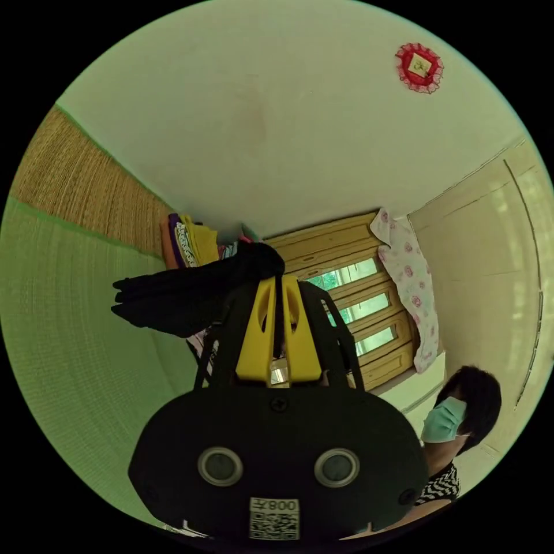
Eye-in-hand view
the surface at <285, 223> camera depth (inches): 58.2
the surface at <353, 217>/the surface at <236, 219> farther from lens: surface at <353, 217>
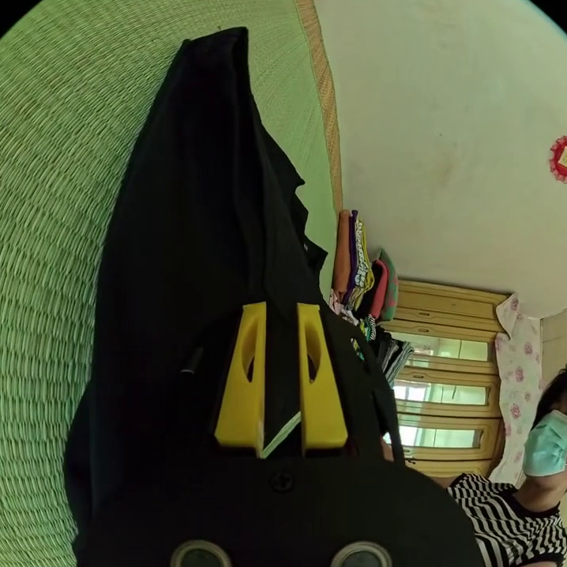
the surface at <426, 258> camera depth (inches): 64.0
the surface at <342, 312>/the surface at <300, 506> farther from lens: surface at <342, 312>
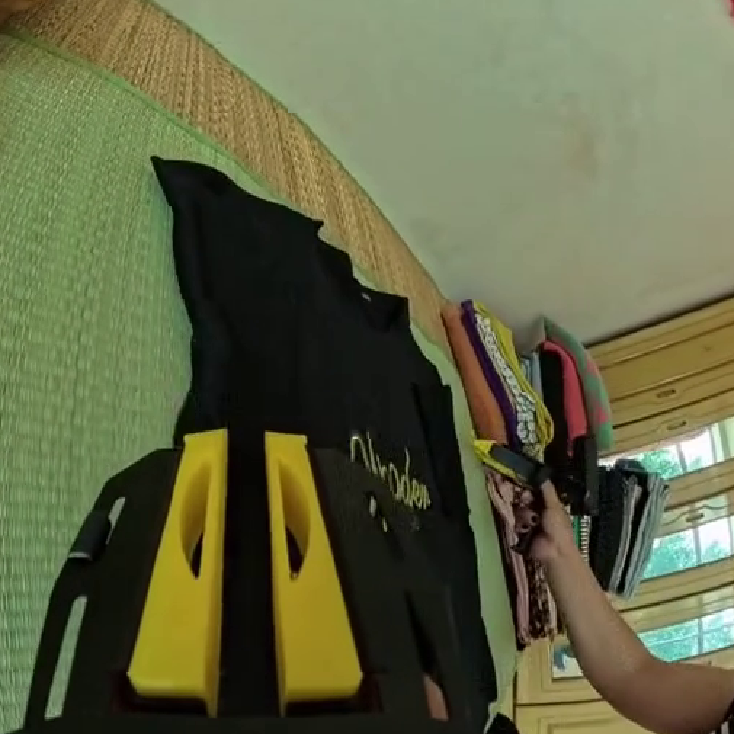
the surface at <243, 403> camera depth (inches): 11.3
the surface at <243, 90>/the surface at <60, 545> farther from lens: surface at <243, 90>
